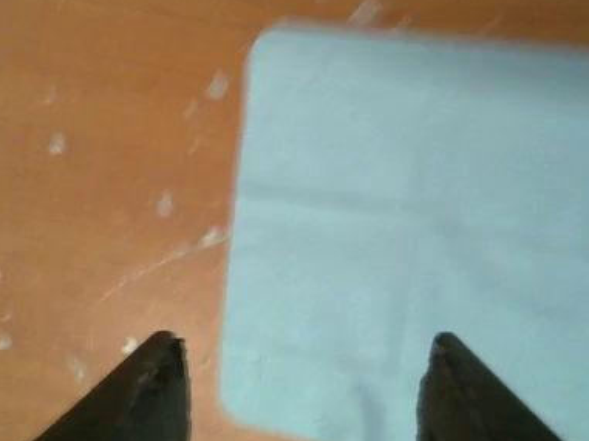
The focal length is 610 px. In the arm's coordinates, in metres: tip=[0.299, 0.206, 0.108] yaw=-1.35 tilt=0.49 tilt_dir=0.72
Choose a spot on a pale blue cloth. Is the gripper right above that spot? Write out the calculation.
Pale blue cloth: at (487, 191)
Going straight down, the gripper lands at: (386, 230)
Error right in the image: about 0.031 m
Error up in the image: about 0.014 m
Image right, in the arm's axes = (cos(yaw), sin(yaw)) = (cos(-1.35), sin(-1.35)) = (0.219, -0.976)
Image up, in the arm's axes = (-sin(yaw), cos(yaw)) = (0.976, 0.219)
Move = error right * image right + error up * image up = 0.031 * (0.219, -0.976) + 0.014 * (0.976, 0.219) = (0.020, -0.027) m
Goal = tip + move = (0.299, 0.206) + (0.020, -0.027) = (0.319, 0.179) m
Length of the move = sqrt(0.020^2 + (-0.027)^2) = 0.034 m
Lined up (within 0.02 m)? 0.034 >= 0.02, so no
